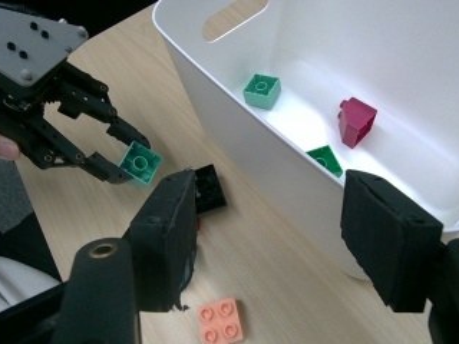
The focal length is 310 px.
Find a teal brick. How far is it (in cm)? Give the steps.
Position in the image: (139, 164)
Opposite edges: (124, 154), (156, 172)
Apparent span = √((156 − 124)² + (172 − 154)²) = 37 px
Physical span ≈ 3.3 cm
Distance from the camera = focal length × physical span ÷ apparent span = 310 × 3.3 ÷ 37 = 27.6 cm
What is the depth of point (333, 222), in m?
0.188
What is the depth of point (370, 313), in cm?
24.7
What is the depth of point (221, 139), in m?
0.292
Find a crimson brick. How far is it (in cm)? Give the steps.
Position in the image: (357, 122)
Opposite edges: (343, 141), (362, 102)
Apparent span = √((362 − 343)² + (141 − 102)²) = 43 px
Physical span ≈ 4.1 cm
Distance from the camera = focal length × physical span ÷ apparent span = 310 × 4.1 ÷ 43 = 29.6 cm
